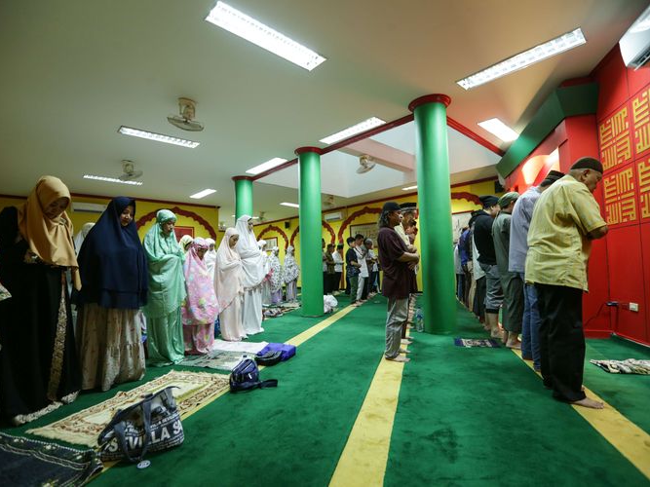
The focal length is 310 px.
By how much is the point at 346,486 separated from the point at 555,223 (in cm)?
208

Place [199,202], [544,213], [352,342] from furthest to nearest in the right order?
[199,202] → [352,342] → [544,213]

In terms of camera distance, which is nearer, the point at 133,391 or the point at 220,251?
the point at 133,391

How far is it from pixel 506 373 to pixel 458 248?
412cm

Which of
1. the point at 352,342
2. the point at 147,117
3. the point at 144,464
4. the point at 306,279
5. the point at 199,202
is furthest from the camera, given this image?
the point at 199,202

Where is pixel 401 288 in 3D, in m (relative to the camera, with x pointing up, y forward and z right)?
(-0.45, 3.09, 0.74)

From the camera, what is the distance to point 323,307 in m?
6.08

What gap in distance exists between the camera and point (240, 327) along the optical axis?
4.42m

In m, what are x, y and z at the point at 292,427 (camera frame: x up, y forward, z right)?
(-1.13, 1.91, -0.20)

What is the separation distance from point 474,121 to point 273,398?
17.5ft

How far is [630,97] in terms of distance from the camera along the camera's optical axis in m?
3.35

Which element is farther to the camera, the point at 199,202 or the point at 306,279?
the point at 199,202

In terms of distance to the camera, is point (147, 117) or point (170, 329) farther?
point (147, 117)

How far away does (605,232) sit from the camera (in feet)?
6.68

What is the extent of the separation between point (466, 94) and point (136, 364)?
206 inches

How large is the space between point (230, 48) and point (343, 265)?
915 cm

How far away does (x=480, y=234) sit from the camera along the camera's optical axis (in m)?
3.90

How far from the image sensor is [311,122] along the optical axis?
5.28 metres

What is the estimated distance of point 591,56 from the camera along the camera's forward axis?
3667 mm

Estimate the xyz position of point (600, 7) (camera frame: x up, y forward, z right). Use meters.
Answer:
(2.18, 2.97, 2.54)

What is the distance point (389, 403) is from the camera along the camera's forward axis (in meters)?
2.23

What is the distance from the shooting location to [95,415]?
6.85ft

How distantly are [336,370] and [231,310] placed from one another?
2.04 m
